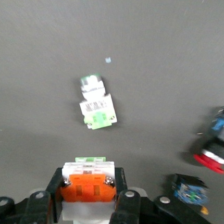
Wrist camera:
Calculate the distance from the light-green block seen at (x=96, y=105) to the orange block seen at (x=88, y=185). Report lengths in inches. Roughly 4.6 inches.
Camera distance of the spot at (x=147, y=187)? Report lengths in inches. 11.3 inches from the camera.
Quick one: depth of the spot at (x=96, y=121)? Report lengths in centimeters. That's 24.0 centimeters.
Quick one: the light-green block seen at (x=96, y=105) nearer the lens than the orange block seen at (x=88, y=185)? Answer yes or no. No
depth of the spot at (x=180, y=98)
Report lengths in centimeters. I'd estimate 26.2 centimeters.
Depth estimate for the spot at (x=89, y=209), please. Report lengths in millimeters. That's 134 millimeters.
